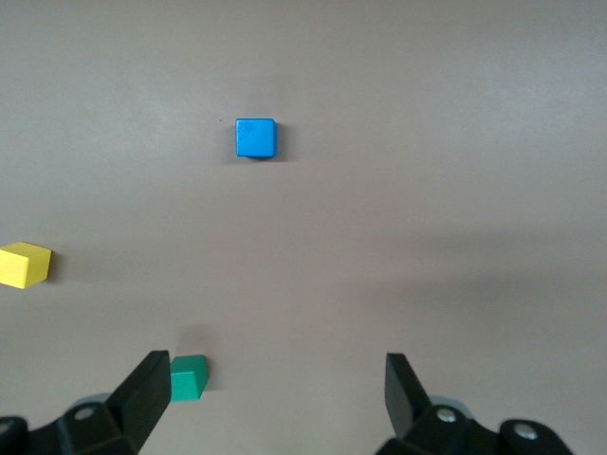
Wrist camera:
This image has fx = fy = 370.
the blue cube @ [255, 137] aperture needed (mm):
54
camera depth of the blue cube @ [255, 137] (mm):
479
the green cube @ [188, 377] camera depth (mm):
547
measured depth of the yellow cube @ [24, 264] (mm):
516
